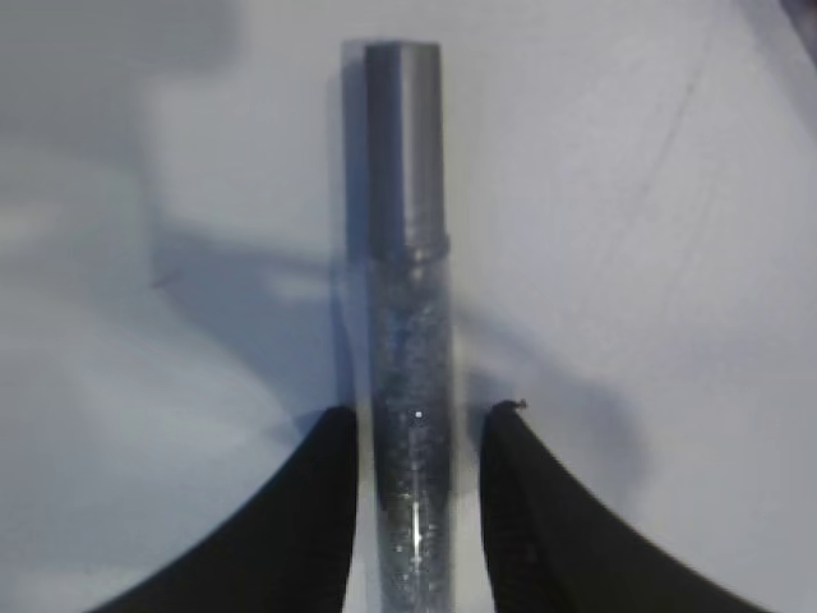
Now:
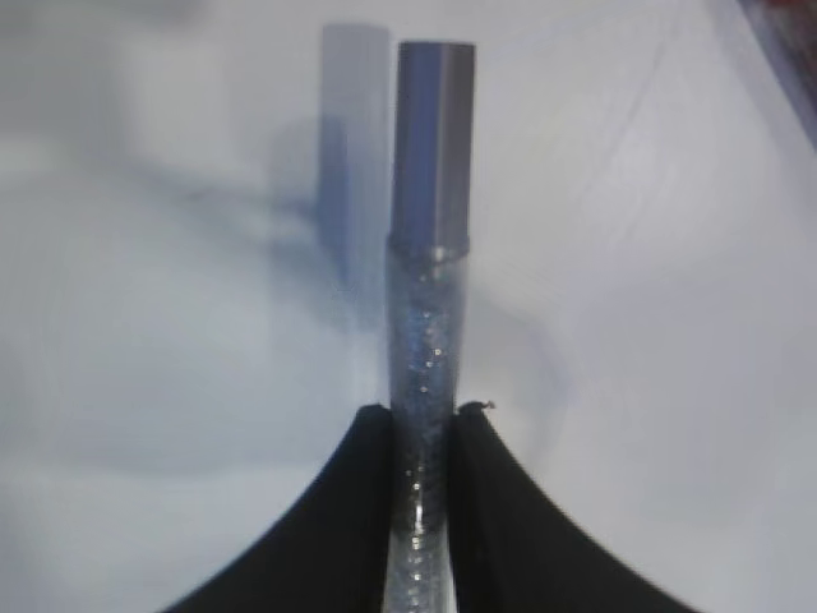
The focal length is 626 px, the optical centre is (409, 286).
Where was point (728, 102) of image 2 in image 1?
[777, 123]
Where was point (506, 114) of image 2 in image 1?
[521, 156]
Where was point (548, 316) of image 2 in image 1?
[584, 377]
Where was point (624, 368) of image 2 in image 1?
[676, 428]
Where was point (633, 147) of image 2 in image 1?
[671, 182]
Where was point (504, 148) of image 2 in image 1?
[522, 195]
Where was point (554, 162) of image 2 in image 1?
[580, 206]
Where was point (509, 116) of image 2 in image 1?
[525, 159]
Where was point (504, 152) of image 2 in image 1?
[522, 199]
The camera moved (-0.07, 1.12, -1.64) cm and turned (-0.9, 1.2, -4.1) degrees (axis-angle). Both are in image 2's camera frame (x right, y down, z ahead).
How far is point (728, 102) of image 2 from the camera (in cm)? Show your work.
Same point in image 1: (777, 123)
Lens distortion: small
With the camera's turn undone = (777, 123) rotated by (0.9, -1.2, 4.1) degrees = (772, 141)
Parallax in x = 772 - 728 = 44 px
Pixels from centre = 772 - 409 = 363 px
Depth = (focal length * move right - pixels from centre * move ahead) / parallax = (626 * (-0.07) - 363 * (-1.64)) / 44 = (-43.82 - (-595.32)) / 44 = 551.5 / 44 = 12.5 cm
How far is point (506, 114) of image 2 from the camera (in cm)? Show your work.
Same point in image 1: (521, 156)
Lens distortion: small
With the camera's turn undone = (521, 156) rotated by (0.9, -1.2, 4.1) degrees = (517, 154)
Parallax in y = 154 - 114 = 40 px
Pixels from centre = 154 - 286 = -132 px
Depth = (focal length * move down - pixels from centre * move ahead) / parallax = (626 * 1.12 - (-132) * (-1.64)) / 40 = (701.12 - 216.48) / 40 = 484.64 / 40 = 12.1 cm
